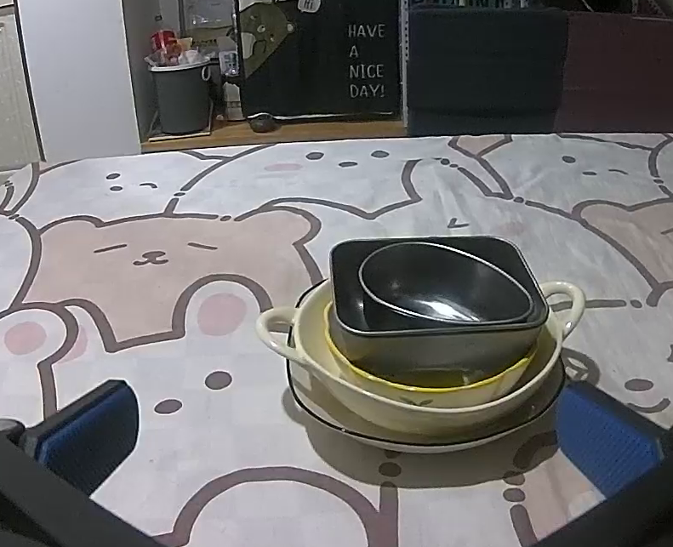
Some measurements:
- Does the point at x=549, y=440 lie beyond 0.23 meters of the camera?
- yes
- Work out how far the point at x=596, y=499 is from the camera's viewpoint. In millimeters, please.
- 369 millimeters
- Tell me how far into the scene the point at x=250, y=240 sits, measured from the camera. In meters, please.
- 0.678 meters
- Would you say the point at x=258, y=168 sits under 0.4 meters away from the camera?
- no
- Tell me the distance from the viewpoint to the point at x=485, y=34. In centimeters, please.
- 141.3 centimeters
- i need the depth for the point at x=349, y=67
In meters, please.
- 2.401 meters
